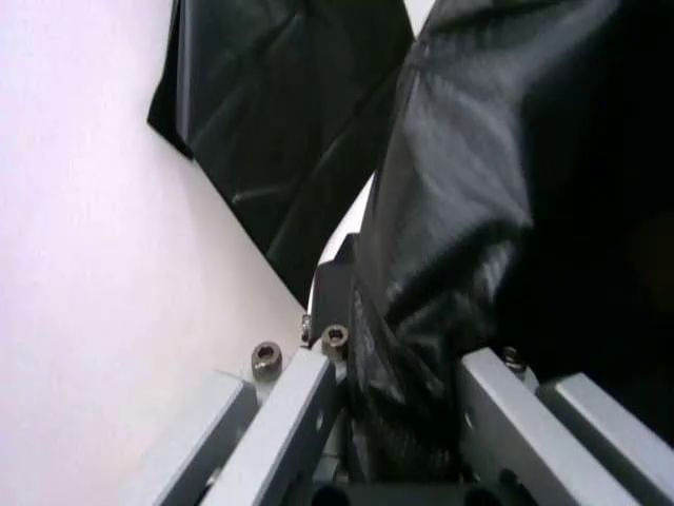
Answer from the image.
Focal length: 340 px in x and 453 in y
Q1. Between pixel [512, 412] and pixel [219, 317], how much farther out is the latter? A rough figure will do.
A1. 36 cm

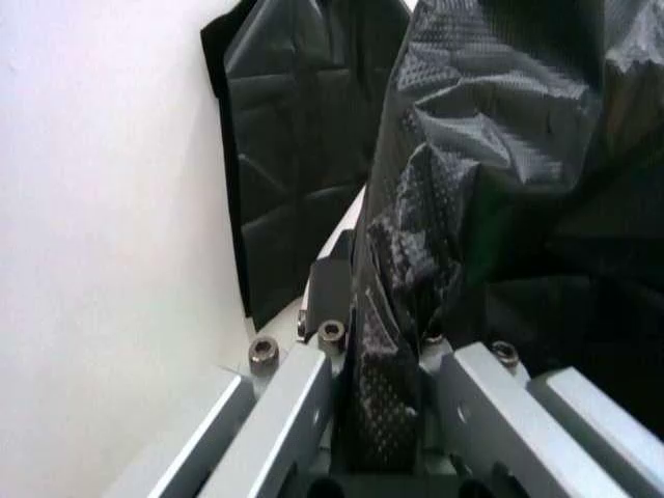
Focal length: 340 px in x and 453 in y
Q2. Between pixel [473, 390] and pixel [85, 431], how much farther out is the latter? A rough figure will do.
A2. 32 cm

